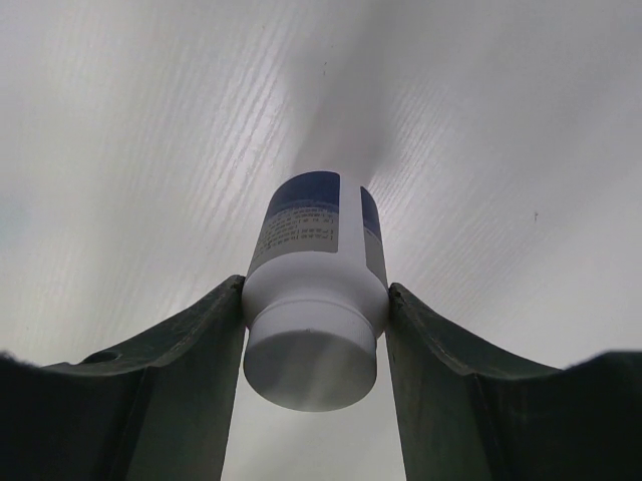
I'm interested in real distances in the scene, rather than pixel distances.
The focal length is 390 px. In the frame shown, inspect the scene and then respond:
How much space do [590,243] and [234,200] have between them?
0.637 ft

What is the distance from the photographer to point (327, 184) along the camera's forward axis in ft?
0.513

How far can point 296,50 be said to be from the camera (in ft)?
0.561

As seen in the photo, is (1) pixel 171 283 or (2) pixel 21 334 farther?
(2) pixel 21 334

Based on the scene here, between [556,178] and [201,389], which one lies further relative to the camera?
[556,178]

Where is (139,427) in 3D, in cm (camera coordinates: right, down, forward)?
(-2.9, 2.9, 6.1)

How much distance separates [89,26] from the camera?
0.170m

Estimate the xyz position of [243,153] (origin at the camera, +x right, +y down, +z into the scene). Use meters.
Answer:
(-0.039, -0.043, 0.196)

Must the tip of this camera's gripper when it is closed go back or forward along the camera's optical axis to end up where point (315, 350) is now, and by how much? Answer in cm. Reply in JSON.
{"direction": "back", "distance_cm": 4.2}

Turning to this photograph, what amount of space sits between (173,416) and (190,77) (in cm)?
15.4

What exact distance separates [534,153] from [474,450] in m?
0.166

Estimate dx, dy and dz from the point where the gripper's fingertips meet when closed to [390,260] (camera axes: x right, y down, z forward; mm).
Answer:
(42, -7, 74)

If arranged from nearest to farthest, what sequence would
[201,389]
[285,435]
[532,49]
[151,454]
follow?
[151,454] < [201,389] < [532,49] < [285,435]

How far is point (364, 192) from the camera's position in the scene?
16.6 centimetres

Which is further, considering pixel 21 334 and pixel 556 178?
pixel 21 334

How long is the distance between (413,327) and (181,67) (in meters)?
0.154

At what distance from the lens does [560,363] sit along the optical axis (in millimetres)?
259

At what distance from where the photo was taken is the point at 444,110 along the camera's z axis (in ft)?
0.593

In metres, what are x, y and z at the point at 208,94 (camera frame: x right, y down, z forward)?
(-0.053, -0.068, 0.182)

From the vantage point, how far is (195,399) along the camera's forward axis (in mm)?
86

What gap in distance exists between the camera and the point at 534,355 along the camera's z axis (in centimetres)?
25.6

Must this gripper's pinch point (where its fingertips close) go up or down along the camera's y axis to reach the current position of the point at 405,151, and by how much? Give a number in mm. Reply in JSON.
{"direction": "up", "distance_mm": 61}

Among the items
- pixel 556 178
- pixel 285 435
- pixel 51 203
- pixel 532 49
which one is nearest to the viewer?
pixel 532 49

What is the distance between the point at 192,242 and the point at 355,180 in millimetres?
99

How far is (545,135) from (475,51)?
5.3 cm

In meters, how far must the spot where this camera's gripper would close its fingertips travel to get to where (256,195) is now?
0.078

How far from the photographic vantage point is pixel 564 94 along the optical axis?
0.573 feet
